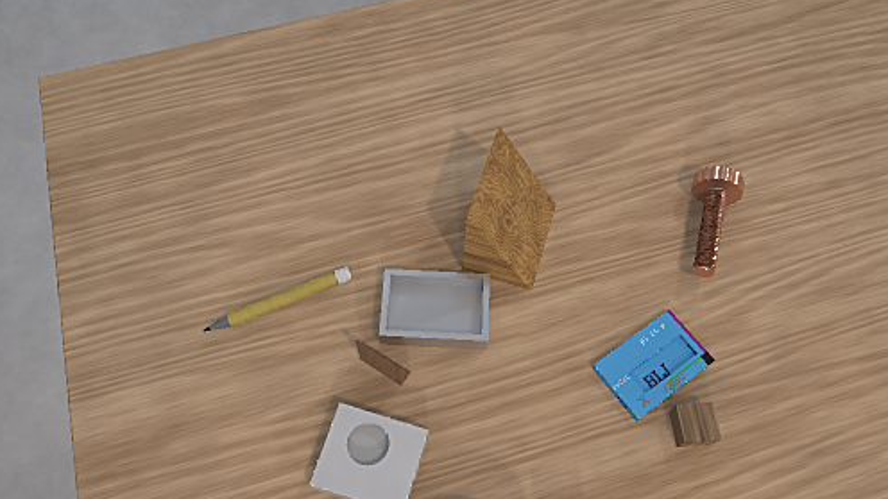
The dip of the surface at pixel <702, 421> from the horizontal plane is 0°.
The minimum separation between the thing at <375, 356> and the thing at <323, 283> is 6.7 cm.
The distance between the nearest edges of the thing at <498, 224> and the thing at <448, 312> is 0.7 cm.
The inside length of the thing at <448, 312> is 8.6 cm.
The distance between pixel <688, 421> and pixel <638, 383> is 5.5 cm.
